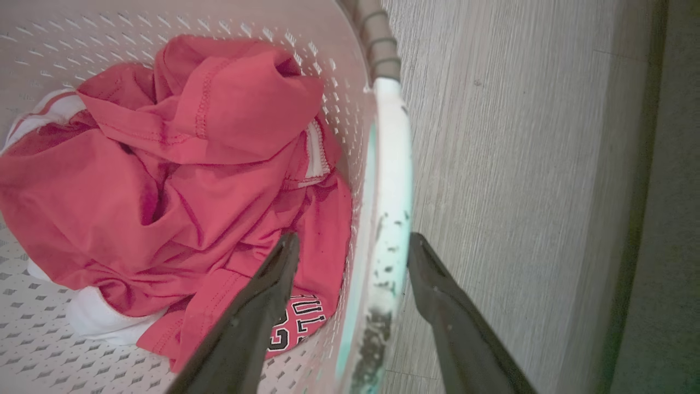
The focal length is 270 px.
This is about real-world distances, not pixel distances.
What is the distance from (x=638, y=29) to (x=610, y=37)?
0.096 feet

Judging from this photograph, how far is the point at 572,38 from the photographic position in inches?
9.46

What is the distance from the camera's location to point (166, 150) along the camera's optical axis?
0.178 metres

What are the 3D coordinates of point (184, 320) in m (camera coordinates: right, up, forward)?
(-0.104, -0.079, 0.170)

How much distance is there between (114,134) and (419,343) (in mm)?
286

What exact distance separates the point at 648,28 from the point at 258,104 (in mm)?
353

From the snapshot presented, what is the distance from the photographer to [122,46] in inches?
7.31

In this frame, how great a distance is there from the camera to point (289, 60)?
5.99 inches

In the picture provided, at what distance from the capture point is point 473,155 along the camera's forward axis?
0.241m

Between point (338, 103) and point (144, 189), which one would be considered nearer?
point (338, 103)

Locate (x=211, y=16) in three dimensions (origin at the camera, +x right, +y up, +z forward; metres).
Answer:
(-0.081, 0.105, 0.156)

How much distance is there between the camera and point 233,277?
0.192 m

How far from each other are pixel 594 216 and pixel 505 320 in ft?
0.393

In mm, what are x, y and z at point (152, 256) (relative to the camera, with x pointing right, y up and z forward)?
(-134, -41, 183)

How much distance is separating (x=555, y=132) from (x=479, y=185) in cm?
8.2

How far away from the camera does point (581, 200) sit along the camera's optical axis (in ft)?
0.768

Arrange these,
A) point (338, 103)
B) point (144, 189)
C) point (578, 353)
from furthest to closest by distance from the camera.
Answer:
1. point (578, 353)
2. point (144, 189)
3. point (338, 103)

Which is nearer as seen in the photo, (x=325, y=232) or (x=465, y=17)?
(x=325, y=232)

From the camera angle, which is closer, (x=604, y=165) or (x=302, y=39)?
(x=302, y=39)

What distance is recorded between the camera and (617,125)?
235 millimetres

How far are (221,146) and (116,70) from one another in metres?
0.121

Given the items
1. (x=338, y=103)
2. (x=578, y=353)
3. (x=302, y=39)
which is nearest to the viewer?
(x=302, y=39)

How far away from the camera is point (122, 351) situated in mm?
182
